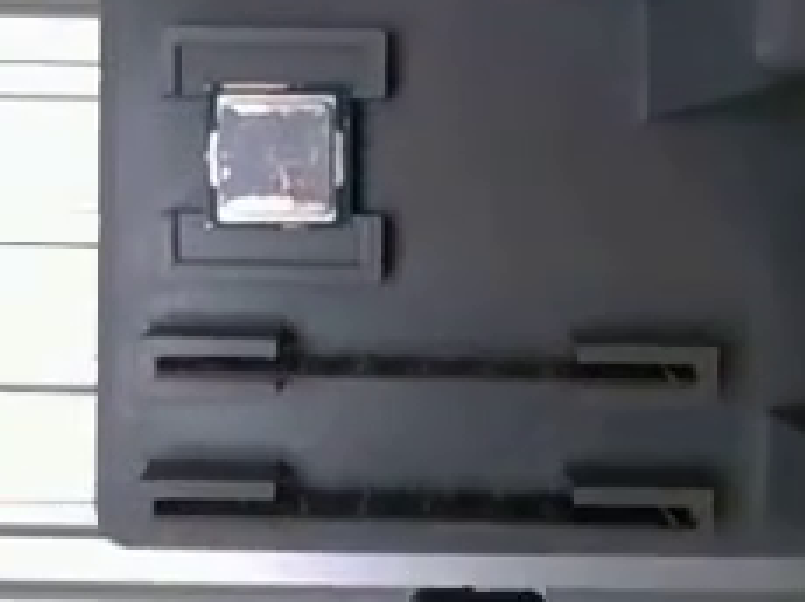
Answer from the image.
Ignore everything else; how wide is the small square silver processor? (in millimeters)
34 millimetres
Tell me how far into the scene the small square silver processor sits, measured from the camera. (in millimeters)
347 millimetres
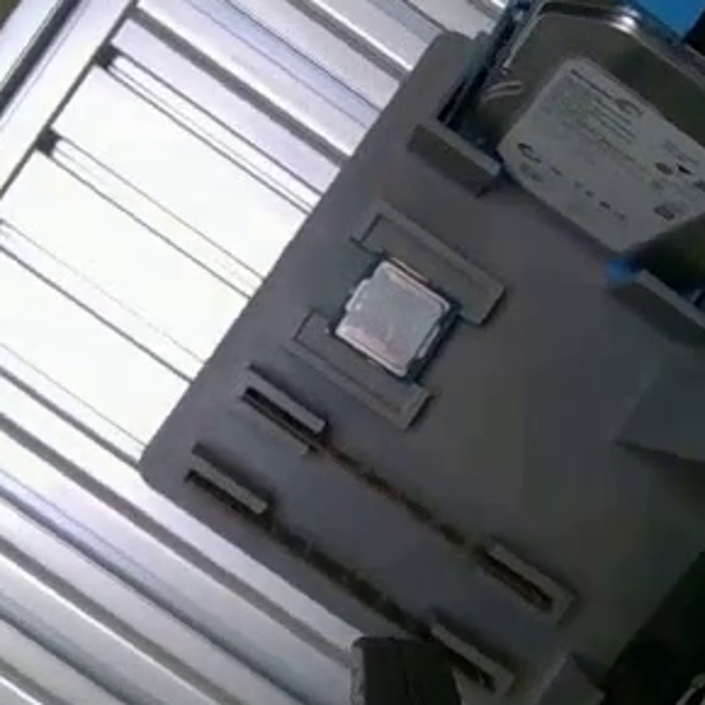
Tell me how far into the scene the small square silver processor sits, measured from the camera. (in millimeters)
347 millimetres
